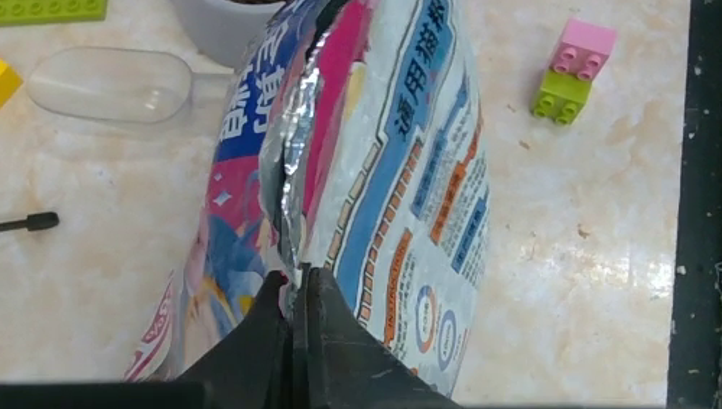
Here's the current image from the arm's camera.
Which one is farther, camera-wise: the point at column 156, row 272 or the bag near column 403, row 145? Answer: the point at column 156, row 272
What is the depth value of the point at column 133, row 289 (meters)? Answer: 0.426m
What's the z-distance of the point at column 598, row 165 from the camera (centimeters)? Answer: 46.0cm
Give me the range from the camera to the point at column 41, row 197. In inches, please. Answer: 17.7in
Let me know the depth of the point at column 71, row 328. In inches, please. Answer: 16.4in
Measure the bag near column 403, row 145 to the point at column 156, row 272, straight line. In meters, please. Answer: 0.296m
